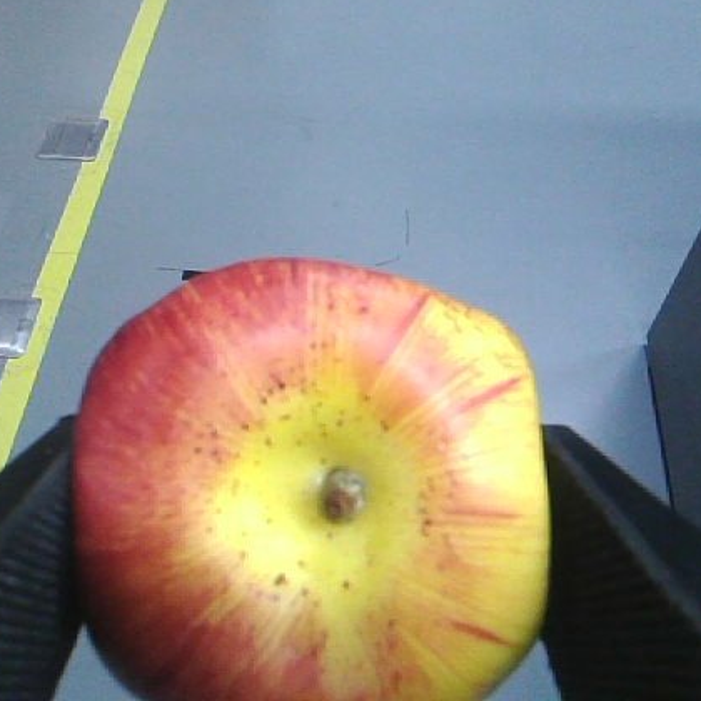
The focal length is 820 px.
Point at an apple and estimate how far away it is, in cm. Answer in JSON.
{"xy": [312, 493], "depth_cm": 11.3}
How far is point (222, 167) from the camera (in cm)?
156.3
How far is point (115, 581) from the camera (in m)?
0.111
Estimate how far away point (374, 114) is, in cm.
163.2
